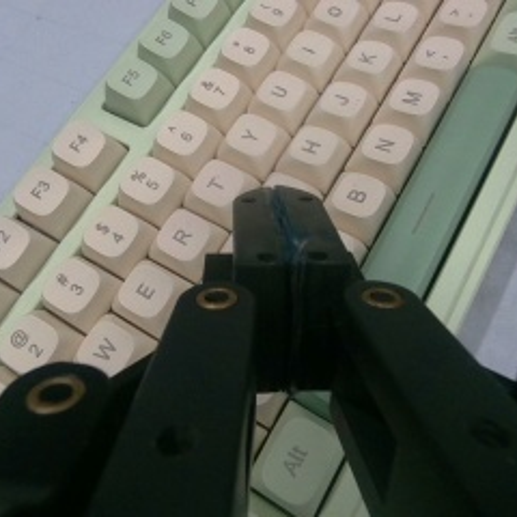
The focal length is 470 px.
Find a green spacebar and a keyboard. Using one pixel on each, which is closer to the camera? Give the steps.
Green spacebar: pixel (423, 220), depth ≈ 12.6 cm
Keyboard: pixel (375, 102), depth ≈ 14.6 cm
Comparison: 12.6 < 14.6
Closer to the camera: green spacebar
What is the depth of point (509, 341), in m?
0.136
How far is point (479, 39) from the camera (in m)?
0.149
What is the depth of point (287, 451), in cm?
10.9
